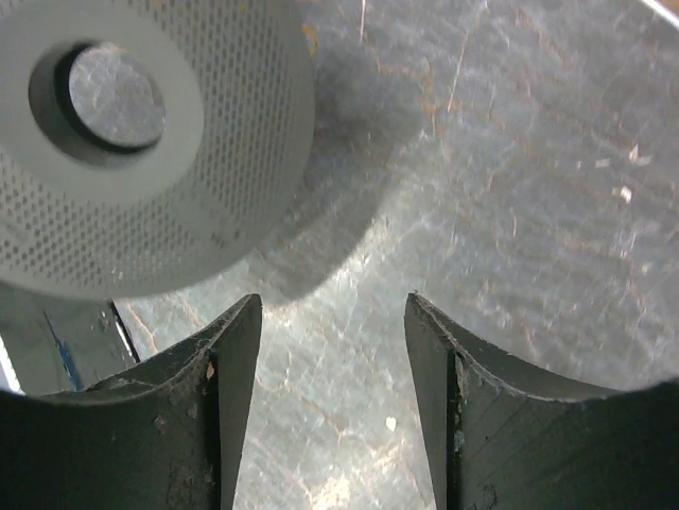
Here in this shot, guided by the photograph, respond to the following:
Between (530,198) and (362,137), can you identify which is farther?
(362,137)

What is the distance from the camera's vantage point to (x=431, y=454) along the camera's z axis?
0.114 m

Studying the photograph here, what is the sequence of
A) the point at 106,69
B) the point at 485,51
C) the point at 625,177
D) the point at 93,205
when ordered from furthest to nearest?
the point at 106,69
the point at 485,51
the point at 625,177
the point at 93,205

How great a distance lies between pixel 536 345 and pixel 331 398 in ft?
0.449

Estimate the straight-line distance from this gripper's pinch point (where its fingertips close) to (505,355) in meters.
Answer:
0.070

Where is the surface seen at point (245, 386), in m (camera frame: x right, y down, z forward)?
(-0.028, 0.039, 0.124)

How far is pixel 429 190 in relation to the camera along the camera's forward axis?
11.16 inches

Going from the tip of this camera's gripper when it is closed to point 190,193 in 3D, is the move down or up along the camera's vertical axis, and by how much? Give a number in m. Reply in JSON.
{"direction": "up", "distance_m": 0.049}

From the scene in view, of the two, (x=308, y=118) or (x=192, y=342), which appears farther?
(x=308, y=118)

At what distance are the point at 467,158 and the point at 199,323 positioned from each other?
23.2 cm

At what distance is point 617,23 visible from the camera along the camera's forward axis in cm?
26.1

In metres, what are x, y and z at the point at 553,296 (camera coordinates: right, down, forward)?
(0.132, 0.025, 0.253)

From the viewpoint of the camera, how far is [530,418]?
55mm

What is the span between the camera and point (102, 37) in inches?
6.82

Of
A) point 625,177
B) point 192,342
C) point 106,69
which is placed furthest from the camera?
point 106,69

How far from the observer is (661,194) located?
24.3 centimetres

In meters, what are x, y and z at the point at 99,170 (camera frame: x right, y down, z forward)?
(-0.113, -0.040, 0.195)

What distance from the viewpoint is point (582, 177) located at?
0.256 metres

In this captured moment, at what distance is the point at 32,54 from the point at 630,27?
330mm

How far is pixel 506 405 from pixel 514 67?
0.277m

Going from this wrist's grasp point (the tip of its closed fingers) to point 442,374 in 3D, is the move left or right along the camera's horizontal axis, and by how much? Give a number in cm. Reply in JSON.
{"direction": "right", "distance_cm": 2.8}

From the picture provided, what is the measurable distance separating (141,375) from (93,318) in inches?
12.65

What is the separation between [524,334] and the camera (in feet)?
0.836

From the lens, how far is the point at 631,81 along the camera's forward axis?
0.255 metres

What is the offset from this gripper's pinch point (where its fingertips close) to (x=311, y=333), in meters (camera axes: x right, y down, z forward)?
(-0.016, 0.037, 0.146)

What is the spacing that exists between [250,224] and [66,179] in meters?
0.089
